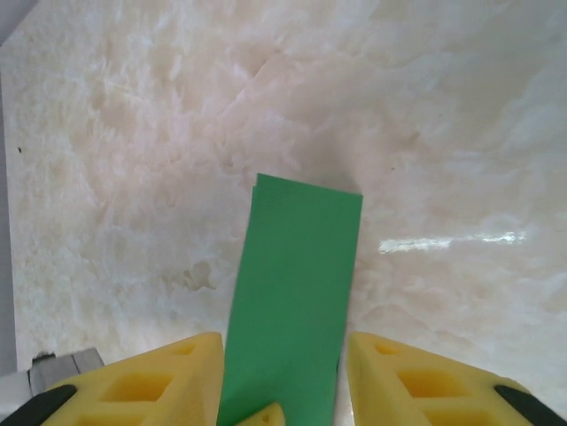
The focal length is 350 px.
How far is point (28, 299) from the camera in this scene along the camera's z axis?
57.1 centimetres

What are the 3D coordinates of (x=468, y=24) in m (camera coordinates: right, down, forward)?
(0.104, -0.108, 0.194)

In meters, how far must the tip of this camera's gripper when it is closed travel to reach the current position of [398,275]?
0.145

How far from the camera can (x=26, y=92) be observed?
22.15 inches

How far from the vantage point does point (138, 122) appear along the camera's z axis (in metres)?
0.378

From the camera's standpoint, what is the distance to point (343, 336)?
238 millimetres

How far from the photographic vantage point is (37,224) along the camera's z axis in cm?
54.5

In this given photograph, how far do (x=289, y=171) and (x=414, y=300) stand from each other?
12.6cm

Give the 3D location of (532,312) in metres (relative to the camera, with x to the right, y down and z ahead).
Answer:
(0.129, 0.050, 0.179)

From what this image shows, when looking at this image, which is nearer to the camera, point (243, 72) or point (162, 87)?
point (243, 72)

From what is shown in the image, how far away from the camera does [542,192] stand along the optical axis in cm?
17.6

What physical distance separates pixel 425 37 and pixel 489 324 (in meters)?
0.170

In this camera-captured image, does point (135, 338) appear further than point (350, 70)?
Yes

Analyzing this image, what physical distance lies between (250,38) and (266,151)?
3.77 inches

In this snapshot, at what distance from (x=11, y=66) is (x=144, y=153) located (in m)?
0.441

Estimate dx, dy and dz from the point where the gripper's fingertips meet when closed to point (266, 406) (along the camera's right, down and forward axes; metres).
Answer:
(-0.011, 0.075, 0.109)

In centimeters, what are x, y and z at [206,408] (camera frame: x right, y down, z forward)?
(-1.7, 4.3, 7.8)

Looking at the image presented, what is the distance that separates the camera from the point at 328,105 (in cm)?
24.6

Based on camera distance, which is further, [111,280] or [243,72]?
[111,280]

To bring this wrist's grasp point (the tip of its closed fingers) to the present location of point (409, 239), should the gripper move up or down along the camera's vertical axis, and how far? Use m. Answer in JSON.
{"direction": "up", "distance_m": 0.021}

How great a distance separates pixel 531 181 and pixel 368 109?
10.3 centimetres

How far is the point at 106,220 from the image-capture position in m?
0.421

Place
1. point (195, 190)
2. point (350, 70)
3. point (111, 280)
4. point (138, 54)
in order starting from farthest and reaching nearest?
point (111, 280), point (138, 54), point (195, 190), point (350, 70)

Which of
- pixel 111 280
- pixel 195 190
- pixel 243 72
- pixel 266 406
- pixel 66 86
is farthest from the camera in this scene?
pixel 66 86

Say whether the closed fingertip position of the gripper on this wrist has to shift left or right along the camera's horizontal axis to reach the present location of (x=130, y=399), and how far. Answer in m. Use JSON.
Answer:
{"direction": "left", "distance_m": 0.032}

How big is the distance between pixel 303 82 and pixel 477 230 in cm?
15.6

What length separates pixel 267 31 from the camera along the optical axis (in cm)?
27.5
